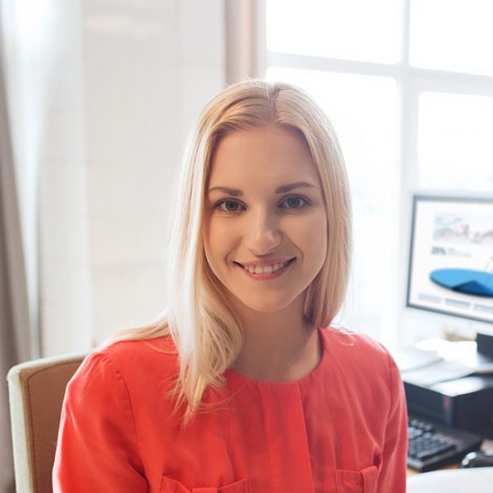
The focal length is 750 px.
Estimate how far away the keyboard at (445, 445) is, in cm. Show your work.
Edge pixels: (407, 444), (482, 444)
Actual span ≈ 16.0 cm
Span in the image = 482 − 407 = 75 px
Depth = focal length × actual span / span in the image = 750 × 16.0 / 75 = 160.0 cm
